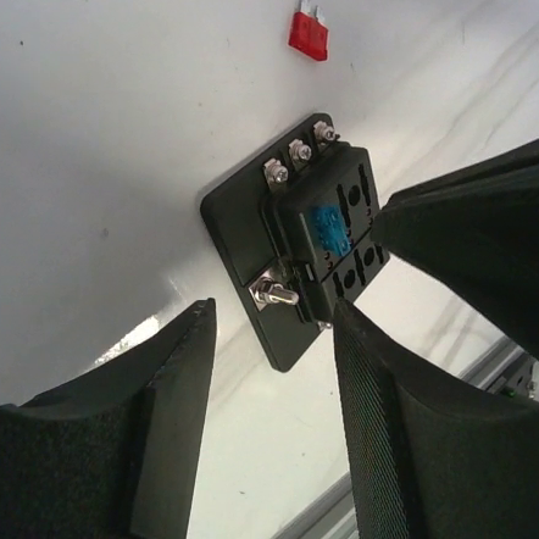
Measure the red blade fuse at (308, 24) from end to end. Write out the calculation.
Actual size ≈ 2.1 cm
Edges: (308, 0), (308, 56)
Apparent size = 56 - 0 = 56 px
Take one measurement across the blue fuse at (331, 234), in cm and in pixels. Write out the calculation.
Actual size ≈ 2.0 cm
Edges: (322, 206), (340, 257)
Apparent size = √((340 - 322)² + (257 - 206)²) = 54 px
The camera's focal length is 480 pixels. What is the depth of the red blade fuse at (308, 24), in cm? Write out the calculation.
Distance = focal length · actual size / apparent size = 480 · 2.1 / 56 = 18.0 cm
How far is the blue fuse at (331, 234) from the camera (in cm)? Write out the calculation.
Distance = focal length · actual size / apparent size = 480 · 2.0 / 54 = 17.8 cm
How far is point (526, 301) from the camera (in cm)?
13.7
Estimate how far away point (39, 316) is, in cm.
12.6
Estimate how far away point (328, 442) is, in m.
0.244
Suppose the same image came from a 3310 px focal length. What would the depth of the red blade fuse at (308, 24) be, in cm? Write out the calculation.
Distance = focal length · actual size / apparent size = 3310 · 2.1 / 56 = 124.1 cm
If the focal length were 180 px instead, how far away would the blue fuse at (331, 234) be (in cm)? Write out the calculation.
Distance = focal length · actual size / apparent size = 180 · 2.0 / 54 = 6.7 cm
